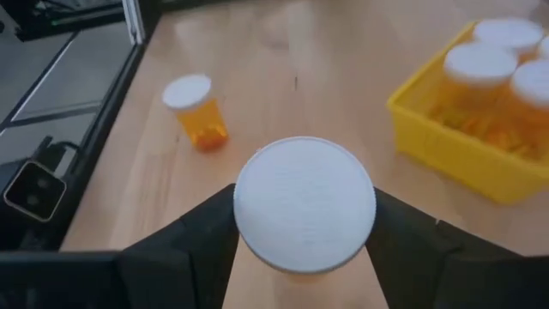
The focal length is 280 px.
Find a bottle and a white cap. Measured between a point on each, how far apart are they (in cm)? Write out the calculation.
Bottle: at (481, 64), depth ≈ 20.4 cm
White cap: at (305, 196), depth ≈ 9.3 cm
Gap in the image plane ≈ 16.4 cm
Depth gap = 20.4 − 9.3 = 11.1 cm
Straight-line distance = √(gap in the image plane² + depth gap²) = √(16.4² + 11.1²) = 19.8 cm
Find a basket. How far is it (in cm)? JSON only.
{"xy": [508, 177], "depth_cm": 17.4}
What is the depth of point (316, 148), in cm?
10.3
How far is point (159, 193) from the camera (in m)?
0.265
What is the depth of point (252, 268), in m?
0.208
